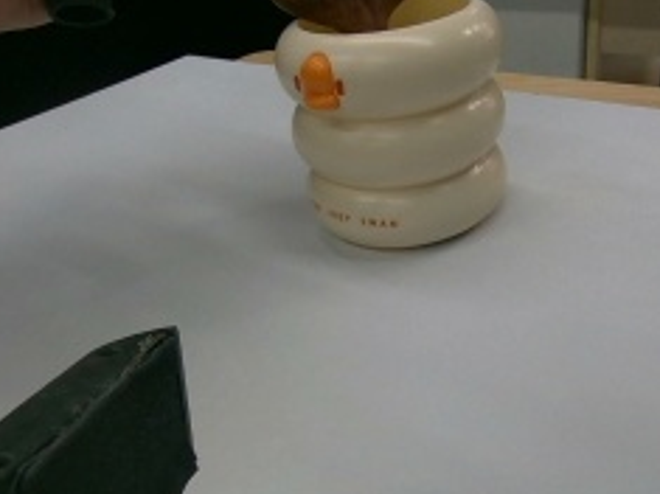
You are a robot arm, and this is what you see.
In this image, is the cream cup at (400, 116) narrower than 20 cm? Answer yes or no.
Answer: Yes.
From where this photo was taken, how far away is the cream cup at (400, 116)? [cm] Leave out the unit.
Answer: 25.6
